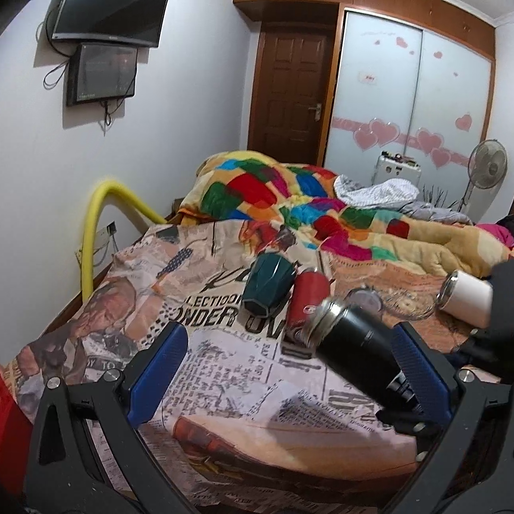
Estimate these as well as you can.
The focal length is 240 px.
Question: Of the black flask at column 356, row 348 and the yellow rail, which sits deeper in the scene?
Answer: The yellow rail.

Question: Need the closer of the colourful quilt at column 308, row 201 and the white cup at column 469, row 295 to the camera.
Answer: The white cup.

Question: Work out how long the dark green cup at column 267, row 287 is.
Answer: 10.2 centimetres.

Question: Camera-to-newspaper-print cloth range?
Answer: 30.9 centimetres.

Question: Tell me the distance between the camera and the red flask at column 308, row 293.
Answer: 35.1 centimetres.

